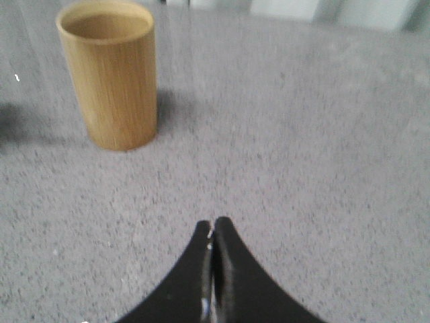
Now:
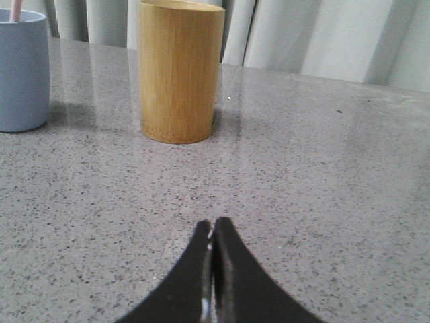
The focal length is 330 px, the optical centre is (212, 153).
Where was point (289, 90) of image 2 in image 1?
[236, 45]
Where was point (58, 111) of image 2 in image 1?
[1, 119]
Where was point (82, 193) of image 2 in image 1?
[44, 232]
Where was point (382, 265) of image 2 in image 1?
[291, 270]
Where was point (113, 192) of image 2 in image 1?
[72, 226]
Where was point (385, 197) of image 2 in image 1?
[306, 192]
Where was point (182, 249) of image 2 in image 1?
[136, 282]
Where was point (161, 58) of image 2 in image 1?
[95, 88]
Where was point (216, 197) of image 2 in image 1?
[163, 217]
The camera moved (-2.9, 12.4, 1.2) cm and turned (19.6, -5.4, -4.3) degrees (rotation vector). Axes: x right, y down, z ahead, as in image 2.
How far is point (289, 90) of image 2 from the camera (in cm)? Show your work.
Same point in image 1: (236, 45)
Lens distortion: small
Corrected for the turn = (236, 45) rotated by (-19.6, 5.4, 4.3) degrees = (270, 164)
Shift in y = 164 − 90 = 74 px
Pixels from centre = 164 − 153 = 11 px
Depth = (focal length × move down − pixels from centre × move ahead) / shift = (330 × 12.4 − 11 × 1.2) / 74 = (4092 − 13.2) / 74 = 4078.8 / 74 = 55.1 cm
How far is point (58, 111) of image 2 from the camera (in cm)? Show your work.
Same point in image 1: (1, 119)
Lens distortion: small
Corrected for the turn = (1, 119) rotated by (-19.6, 5.4, 4.3) degrees = (39, 218)
Shift in y = 218 − 111 = 107 px
Pixels from centre = 218 − 153 = 65 px
Depth = (focal length × move down − pixels from centre × move ahead) / shift = (330 × 12.4 − 65 × 1.2) / 107 = (4092 − 78) / 107 = 4014 / 107 = 37.5 cm
